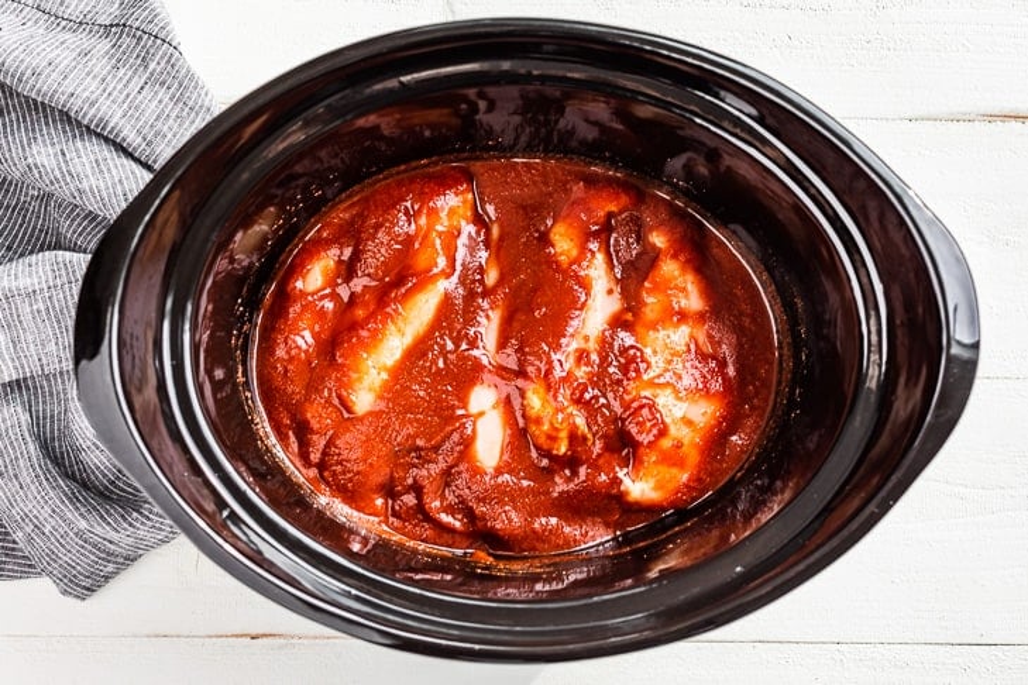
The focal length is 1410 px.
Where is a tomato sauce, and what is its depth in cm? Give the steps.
Position in the image: (515, 353)
Opposite edges: (257, 353), (777, 357)
Size in the image = sqrt((777 - 257)^2 + (357 - 353)^2) = 520 px
Physical size ≈ 24.6 cm
Distance = focal length * physical size / size in the image = 1410 * 24.6 / 520 = 66.7 cm
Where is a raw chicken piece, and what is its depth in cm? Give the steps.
Position in the image: (667, 384)
Opposite edges: (664, 505), (673, 240)
Size in the image = sqrt((673 - 664)^2 + (505 - 240)^2) = 265 px
Physical size ≈ 12.5 cm
Distance = focal length * physical size / size in the image = 1410 * 12.5 / 265 = 66.5 cm
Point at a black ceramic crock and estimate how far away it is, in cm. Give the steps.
Position in the image: (533, 105)
Opposite edges: (82, 330), (977, 330)
Size in the image = 977 - 82 = 895 px
Physical size ≈ 40.0 cm
Distance = focal length * physical size / size in the image = 1410 * 40.0 / 895 = 63.0 cm
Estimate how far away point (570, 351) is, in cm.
66.1
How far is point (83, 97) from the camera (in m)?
0.715
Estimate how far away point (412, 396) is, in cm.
66.4
